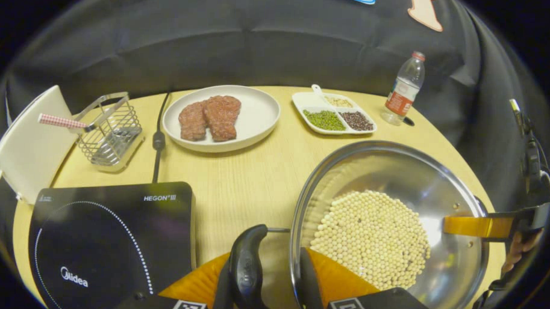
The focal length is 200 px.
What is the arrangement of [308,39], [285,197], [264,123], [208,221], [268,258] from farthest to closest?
[308,39], [264,123], [285,197], [208,221], [268,258]

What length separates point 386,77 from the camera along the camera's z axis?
1.598 feet

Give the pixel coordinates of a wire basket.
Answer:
(111,131)

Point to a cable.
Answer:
[158, 143]

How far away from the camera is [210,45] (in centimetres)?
35.4

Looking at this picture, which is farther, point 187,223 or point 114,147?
point 114,147

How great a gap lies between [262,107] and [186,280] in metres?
0.341

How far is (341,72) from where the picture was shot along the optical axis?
465mm

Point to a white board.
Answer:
[30, 143]

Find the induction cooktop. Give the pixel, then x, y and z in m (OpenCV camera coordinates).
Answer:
(111, 239), at (-0.142, 0.081, 0.106)

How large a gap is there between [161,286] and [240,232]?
0.365ft

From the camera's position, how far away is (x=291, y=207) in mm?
222

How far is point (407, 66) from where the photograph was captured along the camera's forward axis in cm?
32.4

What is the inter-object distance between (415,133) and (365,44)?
30.0 cm

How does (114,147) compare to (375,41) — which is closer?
(114,147)

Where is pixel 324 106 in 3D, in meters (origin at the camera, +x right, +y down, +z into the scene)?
(0.106, -0.119, 0.392)

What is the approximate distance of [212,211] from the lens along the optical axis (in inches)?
8.08

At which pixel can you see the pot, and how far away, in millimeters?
(391, 216), 206 millimeters

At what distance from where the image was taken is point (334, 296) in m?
0.068

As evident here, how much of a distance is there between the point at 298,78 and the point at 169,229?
471mm

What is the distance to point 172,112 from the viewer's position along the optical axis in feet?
1.032

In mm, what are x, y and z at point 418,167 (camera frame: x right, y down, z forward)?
(196, 15, 209)
